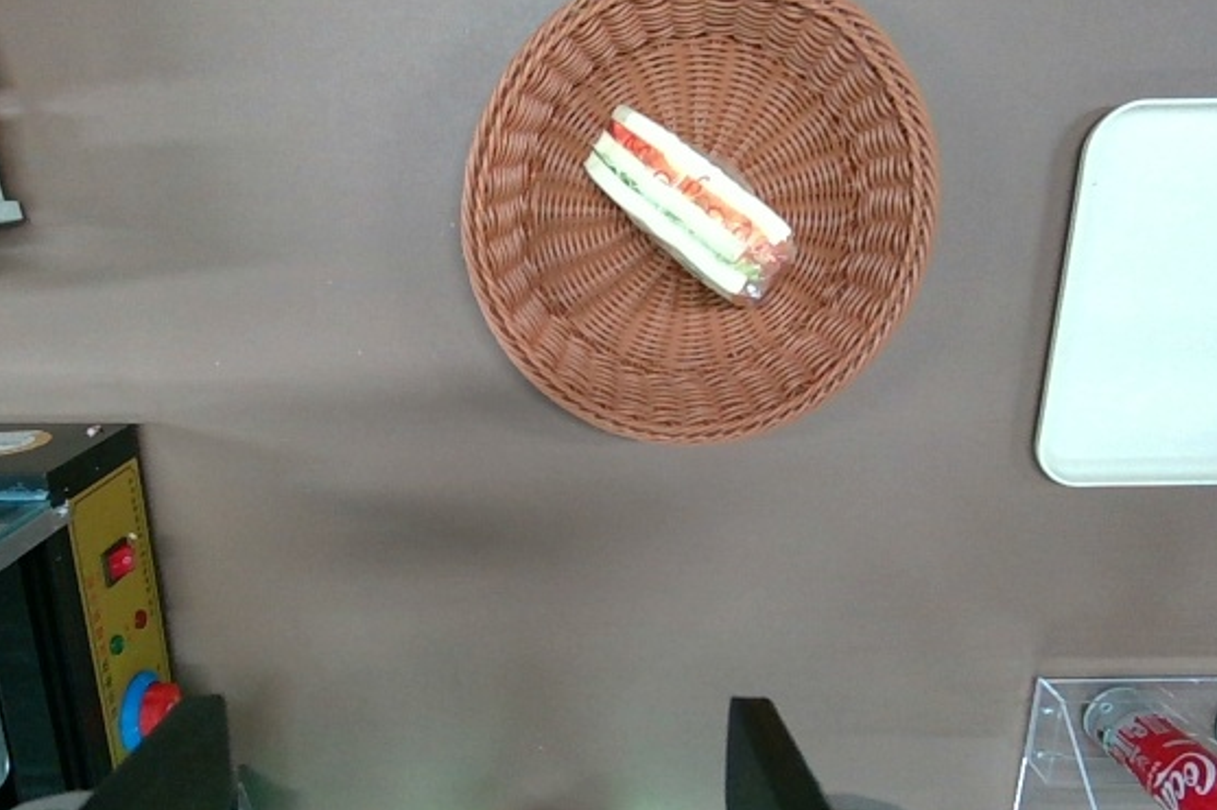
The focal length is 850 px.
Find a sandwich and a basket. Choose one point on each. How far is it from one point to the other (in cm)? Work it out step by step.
Sandwich: pixel (691, 204), depth: about 48.4 cm
Basket: pixel (521, 298), depth: about 56.4 cm
Offset in the image plane: about 10.8 cm
Depth offset = 56.4 - 48.4 = 8.0 cm
Distance = sqrt(offset in the image plane^2 + depth offset^2) = sqrt(10.8^2 + 8.0^2) = 13.4 cm
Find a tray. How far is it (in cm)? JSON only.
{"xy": [1156, 298], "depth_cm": 58.7}
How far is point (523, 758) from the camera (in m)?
0.708
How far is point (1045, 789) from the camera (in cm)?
70.9
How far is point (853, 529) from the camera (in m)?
0.643
